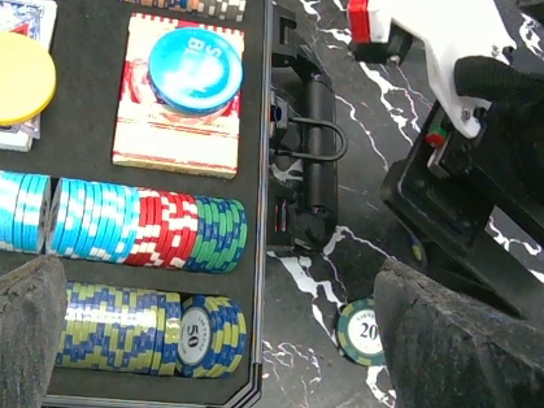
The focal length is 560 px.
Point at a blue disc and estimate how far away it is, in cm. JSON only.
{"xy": [197, 72], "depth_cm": 29.4}
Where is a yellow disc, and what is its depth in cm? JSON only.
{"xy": [1, 78], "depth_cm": 27.3}
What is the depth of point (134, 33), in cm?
31.3
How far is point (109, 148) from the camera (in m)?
0.29
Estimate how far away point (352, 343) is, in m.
0.33
